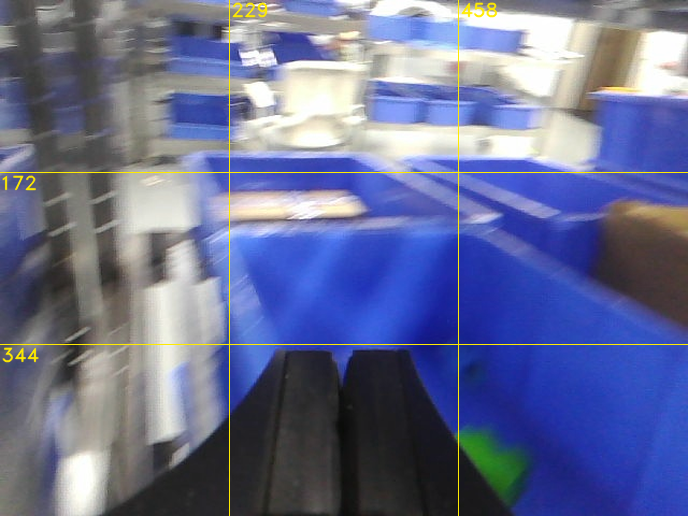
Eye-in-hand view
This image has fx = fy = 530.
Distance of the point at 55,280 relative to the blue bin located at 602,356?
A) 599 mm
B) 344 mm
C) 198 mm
A) 599 mm
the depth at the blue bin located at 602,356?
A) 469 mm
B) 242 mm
A) 469 mm
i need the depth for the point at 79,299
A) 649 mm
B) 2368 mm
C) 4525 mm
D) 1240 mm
A) 649 mm
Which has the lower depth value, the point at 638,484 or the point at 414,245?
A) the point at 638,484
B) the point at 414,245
A) the point at 638,484
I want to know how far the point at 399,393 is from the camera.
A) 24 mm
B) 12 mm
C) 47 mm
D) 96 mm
D) 96 mm
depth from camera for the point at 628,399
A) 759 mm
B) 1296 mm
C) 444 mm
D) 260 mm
C) 444 mm
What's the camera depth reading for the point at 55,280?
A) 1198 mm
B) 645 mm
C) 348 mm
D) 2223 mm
B) 645 mm
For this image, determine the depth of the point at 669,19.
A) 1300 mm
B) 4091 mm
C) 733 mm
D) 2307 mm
A) 1300 mm
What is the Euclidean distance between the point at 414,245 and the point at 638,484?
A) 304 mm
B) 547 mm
A) 304 mm
